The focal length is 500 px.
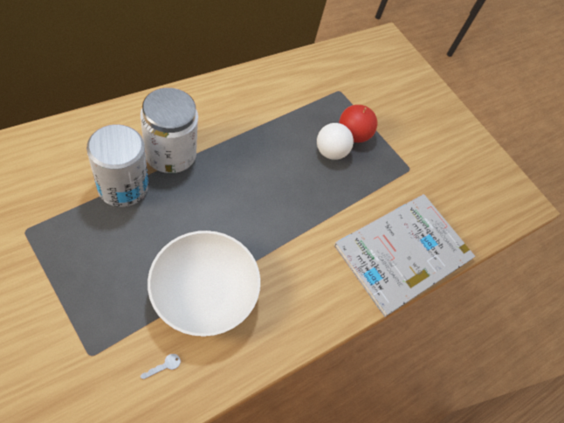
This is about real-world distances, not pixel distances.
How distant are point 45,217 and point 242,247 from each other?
11.29 inches

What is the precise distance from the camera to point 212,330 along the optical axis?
661 millimetres

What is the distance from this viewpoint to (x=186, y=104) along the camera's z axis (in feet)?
2.367

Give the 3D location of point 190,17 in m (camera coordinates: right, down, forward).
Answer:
(-0.201, -0.427, 1.097)

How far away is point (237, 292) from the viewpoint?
710 millimetres

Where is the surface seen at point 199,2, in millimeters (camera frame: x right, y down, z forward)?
(-178, -453, 1073)

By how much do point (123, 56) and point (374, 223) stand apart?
67.7 cm

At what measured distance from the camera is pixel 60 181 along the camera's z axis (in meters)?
0.759

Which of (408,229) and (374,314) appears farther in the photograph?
(408,229)

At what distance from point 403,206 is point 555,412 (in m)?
0.418

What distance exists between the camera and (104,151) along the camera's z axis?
2.191 feet

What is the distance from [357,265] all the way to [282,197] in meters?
0.161

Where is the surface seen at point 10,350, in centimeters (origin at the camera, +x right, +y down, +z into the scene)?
(-33.6, 17.1, 63.5)

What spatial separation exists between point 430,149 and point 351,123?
17.6 cm

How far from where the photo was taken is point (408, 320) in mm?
1609

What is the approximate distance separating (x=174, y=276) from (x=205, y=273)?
0.044 m

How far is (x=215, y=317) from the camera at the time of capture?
691 millimetres

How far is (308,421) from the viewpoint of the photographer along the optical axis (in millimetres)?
1411

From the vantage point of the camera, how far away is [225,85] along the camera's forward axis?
908 mm
